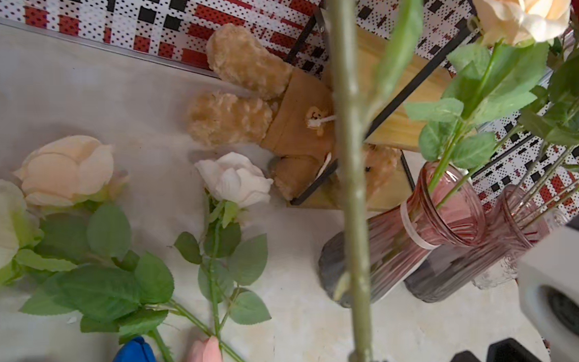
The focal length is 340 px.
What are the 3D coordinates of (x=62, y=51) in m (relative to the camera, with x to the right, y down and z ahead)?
(-0.258, -0.143, 0.478)

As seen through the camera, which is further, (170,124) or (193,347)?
(170,124)

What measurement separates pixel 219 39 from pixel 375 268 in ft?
1.011

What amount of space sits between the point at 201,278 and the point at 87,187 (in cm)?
13.6

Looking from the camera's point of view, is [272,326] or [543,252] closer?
[543,252]

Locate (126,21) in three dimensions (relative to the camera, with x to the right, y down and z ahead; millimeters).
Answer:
(-210, -201, 528)

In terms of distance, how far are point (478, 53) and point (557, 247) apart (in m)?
0.207

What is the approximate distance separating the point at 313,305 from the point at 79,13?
0.459 meters

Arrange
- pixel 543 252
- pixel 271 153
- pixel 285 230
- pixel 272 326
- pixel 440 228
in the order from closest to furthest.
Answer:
pixel 543 252 → pixel 440 228 → pixel 272 326 → pixel 285 230 → pixel 271 153

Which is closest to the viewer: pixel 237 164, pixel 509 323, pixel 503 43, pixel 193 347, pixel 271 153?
pixel 503 43

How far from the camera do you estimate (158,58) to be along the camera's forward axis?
1.816 feet

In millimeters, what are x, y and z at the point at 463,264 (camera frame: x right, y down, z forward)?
(255, 115, 458)

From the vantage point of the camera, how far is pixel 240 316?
1.319ft

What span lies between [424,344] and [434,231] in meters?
0.261

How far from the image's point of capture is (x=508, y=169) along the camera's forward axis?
2.581ft

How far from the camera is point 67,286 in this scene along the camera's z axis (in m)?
0.322

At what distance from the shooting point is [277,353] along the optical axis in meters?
0.399

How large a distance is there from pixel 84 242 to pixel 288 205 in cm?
23.9

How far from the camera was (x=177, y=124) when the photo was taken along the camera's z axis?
49.7 centimetres

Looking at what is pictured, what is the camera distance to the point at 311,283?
46.3 centimetres

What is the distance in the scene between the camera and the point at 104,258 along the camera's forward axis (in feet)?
1.132

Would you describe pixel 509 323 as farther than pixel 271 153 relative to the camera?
Yes

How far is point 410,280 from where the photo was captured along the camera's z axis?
0.524 m
